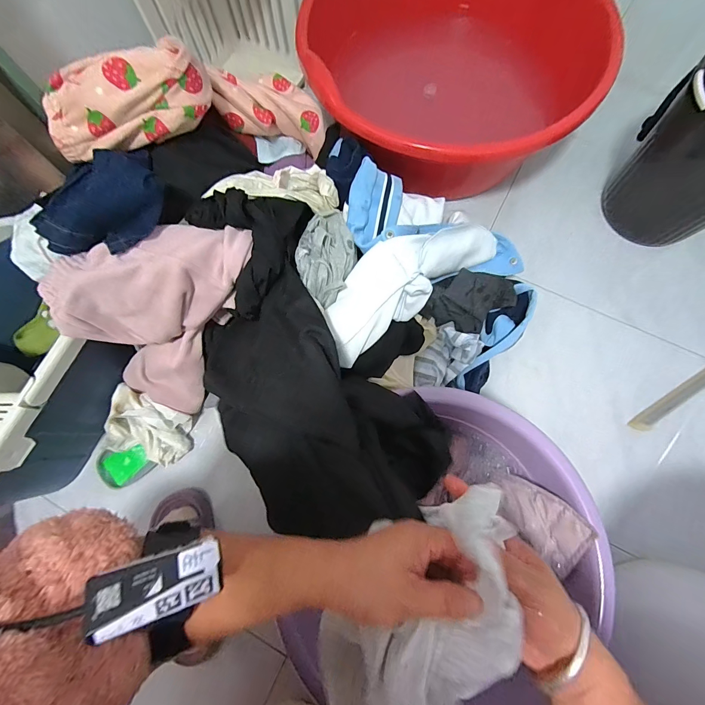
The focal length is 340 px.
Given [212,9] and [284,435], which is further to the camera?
[212,9]

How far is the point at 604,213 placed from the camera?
722 mm

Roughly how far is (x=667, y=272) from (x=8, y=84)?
49.08 inches

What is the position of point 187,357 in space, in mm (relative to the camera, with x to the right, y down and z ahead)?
(-260, 8, 531)

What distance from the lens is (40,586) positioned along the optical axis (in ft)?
0.626

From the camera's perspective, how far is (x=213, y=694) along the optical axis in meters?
0.527

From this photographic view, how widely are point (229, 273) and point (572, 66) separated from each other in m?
0.835

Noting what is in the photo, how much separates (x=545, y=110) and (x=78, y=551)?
1073mm

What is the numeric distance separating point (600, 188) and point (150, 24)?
98.9cm

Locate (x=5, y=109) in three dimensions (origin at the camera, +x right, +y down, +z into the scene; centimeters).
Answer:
(-56.8, -39.7, 54.9)

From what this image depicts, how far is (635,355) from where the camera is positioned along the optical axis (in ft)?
2.159

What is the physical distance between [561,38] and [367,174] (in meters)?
0.538

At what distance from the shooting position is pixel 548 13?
2.186ft

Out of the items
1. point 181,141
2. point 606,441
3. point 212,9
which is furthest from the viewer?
point 212,9

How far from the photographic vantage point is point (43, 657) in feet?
0.557

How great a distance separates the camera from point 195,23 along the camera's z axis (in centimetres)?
72.9

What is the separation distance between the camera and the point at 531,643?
0.842 feet

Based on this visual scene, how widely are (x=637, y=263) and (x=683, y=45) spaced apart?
476 mm

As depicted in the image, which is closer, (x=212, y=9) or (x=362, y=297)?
(x=362, y=297)

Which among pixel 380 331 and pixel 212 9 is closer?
pixel 380 331

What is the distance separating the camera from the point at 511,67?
2.450 feet

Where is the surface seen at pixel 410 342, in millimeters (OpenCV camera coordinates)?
(94, -17, 539)

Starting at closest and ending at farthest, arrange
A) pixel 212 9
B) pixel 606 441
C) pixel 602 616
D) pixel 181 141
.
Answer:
1. pixel 602 616
2. pixel 181 141
3. pixel 606 441
4. pixel 212 9
